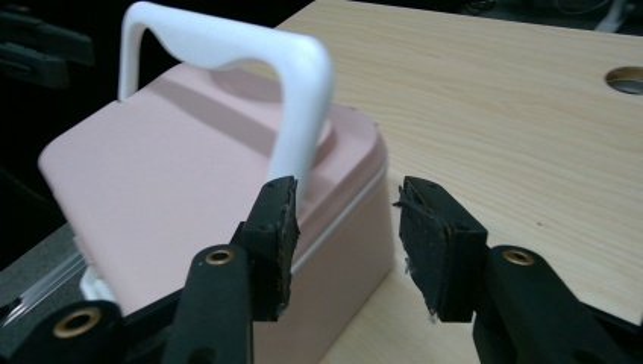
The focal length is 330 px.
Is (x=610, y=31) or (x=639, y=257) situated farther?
(x=610, y=31)

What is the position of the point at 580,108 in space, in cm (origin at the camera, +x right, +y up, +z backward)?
(26.7, 7.5, -33.7)

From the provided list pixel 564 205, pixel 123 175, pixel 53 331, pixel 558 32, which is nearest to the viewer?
pixel 53 331

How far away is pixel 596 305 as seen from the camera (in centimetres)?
22.7

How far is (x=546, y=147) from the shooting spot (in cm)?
31.7

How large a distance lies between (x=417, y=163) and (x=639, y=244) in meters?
0.182

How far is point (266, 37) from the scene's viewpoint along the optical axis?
0.497ft

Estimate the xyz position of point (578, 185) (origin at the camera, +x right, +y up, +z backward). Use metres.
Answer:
(0.224, -0.004, -0.285)

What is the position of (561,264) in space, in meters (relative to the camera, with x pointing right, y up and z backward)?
(0.183, -0.063, -0.249)

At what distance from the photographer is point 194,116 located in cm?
23.8

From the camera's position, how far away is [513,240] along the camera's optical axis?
0.269 metres

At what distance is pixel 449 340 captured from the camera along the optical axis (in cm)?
23.5

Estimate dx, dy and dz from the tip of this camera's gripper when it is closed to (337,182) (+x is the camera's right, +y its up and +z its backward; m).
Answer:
(0.000, 0.006, -0.061)

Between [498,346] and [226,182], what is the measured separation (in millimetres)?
160

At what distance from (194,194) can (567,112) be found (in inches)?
14.45

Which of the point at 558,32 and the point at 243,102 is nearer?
the point at 243,102

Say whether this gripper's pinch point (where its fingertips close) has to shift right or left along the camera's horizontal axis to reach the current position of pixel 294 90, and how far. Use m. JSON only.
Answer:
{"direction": "left", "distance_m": 0.020}

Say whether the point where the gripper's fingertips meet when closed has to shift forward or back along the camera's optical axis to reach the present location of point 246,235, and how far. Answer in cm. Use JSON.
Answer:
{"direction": "back", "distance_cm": 4.1}

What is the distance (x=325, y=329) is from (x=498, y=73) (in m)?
0.362

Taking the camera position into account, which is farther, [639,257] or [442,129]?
[442,129]

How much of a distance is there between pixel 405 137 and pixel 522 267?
31.8 centimetres

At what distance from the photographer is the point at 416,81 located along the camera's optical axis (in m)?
0.431

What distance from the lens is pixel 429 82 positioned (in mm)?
421

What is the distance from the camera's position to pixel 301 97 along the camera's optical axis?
0.138 m

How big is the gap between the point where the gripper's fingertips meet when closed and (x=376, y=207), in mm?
103

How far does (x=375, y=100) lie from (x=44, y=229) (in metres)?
1.486

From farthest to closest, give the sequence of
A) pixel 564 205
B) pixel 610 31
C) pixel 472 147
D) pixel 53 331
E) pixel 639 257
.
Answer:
pixel 610 31 → pixel 472 147 → pixel 564 205 → pixel 639 257 → pixel 53 331
